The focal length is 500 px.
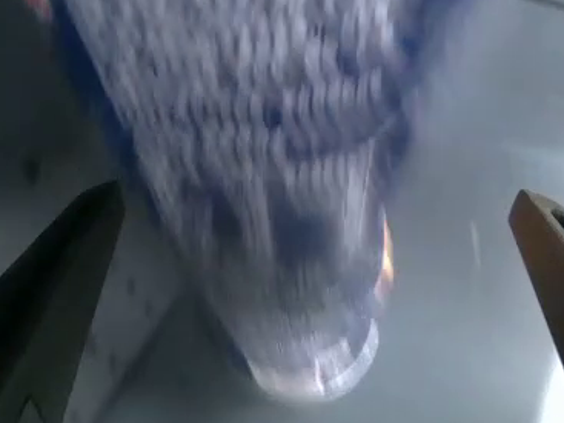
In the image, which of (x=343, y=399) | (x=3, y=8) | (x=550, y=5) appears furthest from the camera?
(x=550, y=5)

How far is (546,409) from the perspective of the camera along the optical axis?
196 mm

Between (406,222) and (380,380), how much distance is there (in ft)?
0.254

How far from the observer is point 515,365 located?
0.677ft

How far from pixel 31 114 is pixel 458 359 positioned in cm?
17.9

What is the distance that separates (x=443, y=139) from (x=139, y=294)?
176 millimetres

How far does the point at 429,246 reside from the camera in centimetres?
23.5

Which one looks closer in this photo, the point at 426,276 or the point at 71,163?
the point at 71,163

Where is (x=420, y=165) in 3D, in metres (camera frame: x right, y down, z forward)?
(0.070, -0.023, 0.259)

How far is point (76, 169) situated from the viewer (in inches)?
5.23

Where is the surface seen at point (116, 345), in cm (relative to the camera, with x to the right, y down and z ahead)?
(-6.1, 4.9, 18.3)

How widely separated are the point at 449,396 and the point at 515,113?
0.548 ft

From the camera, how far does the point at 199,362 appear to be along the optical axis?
200 millimetres

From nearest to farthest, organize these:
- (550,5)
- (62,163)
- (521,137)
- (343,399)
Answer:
(62,163)
(343,399)
(521,137)
(550,5)

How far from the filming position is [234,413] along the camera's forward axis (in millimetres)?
191

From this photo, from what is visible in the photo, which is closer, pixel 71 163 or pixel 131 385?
pixel 71 163

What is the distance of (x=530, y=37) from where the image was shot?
321 mm

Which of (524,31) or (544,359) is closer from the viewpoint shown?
(544,359)

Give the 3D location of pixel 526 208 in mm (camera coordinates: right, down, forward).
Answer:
(58, -1, 121)

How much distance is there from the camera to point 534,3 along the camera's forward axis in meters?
0.340

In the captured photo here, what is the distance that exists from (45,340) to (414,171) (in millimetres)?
207

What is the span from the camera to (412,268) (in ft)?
0.751
